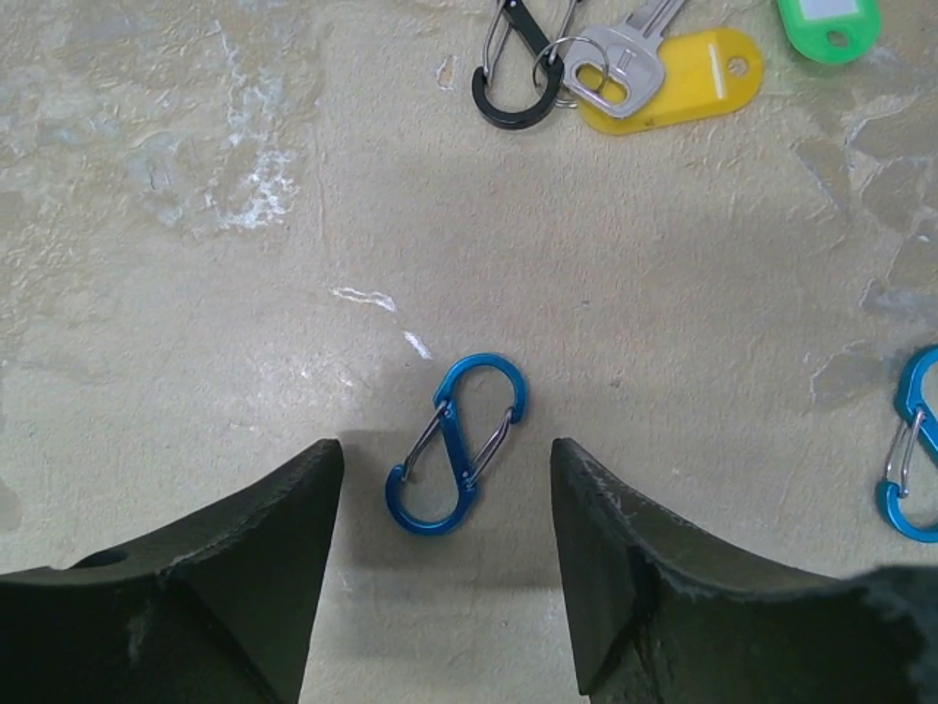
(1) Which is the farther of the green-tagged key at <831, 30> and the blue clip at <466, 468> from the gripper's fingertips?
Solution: The green-tagged key.
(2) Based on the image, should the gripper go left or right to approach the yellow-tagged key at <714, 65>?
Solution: Right.
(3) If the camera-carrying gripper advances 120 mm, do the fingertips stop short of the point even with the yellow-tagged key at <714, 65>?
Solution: No.
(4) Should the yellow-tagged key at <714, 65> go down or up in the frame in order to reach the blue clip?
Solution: Down.
